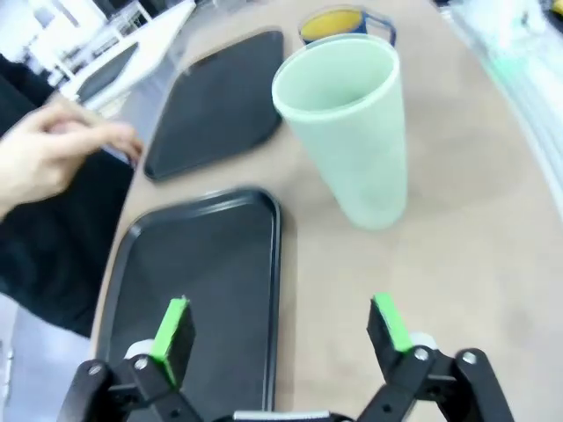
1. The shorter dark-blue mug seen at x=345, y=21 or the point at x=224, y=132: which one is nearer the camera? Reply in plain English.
Comparing the shorter dark-blue mug seen at x=345, y=21 and the point at x=224, y=132, the smaller distance from the camera belongs to the shorter dark-blue mug seen at x=345, y=21.
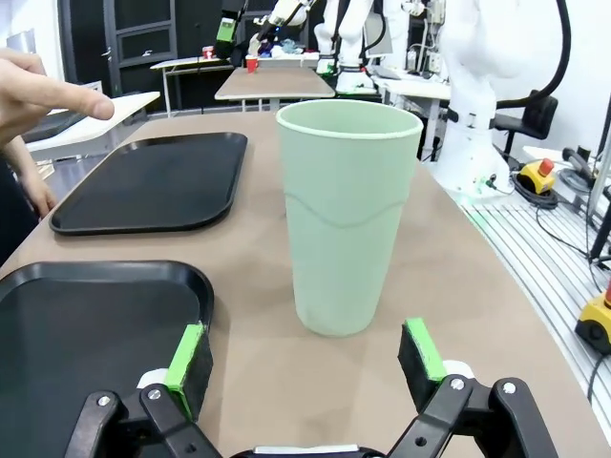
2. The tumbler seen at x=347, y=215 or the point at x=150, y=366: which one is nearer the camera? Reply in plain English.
Comparing the tumbler seen at x=347, y=215 and the point at x=150, y=366, the smaller distance from the camera belongs to the tumbler seen at x=347, y=215.
